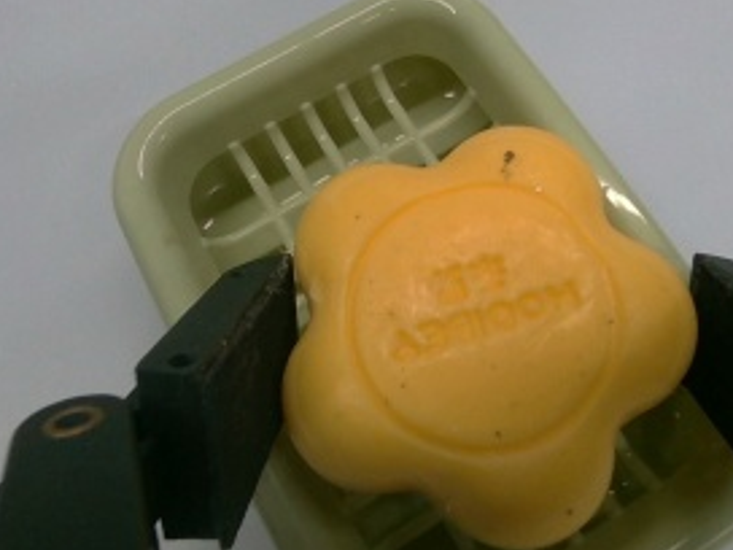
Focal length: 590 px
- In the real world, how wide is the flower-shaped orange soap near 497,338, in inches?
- 1.9 in
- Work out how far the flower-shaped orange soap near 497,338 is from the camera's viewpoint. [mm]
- 70 mm
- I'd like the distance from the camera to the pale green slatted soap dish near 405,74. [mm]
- 133 mm
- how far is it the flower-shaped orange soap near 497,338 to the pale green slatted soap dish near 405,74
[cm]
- 8.3 cm
